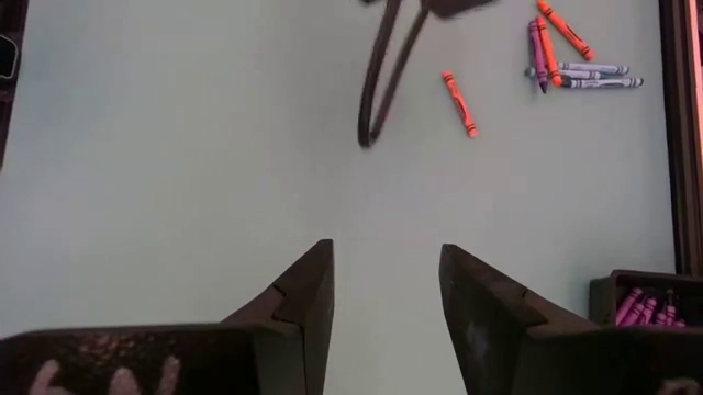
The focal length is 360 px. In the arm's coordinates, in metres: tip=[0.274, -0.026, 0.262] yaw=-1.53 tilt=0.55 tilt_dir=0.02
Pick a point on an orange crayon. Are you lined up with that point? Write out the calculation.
Orange crayon: pixel (459, 102)
Spot straight below the gripper: (357, 266)
Offset right in the picture ≈ 0.112 m
Offset up in the picture ≈ 0.178 m
Picture right, in the arm's axes = (cos(yaw), sin(yaw)) = (cos(-1.53), sin(-1.53)) = (0.041, -0.999)
Picture up, in the arm's axes = (-sin(yaw), cos(yaw)) = (0.999, 0.041)
Move = offset right × picture right + offset up × picture up = 0.112 × (0.041, -0.999) + 0.178 × (0.999, 0.041) = (0.182, -0.105) m
New position = tip + move = (0.274, -0.026) + (0.182, -0.105) = (0.456, -0.131) m
Length of the move = √(0.182² + (-0.105)²) = 0.210 m
Lined up (within 0.02 m)? 0.210 ≥ 0.02, so no
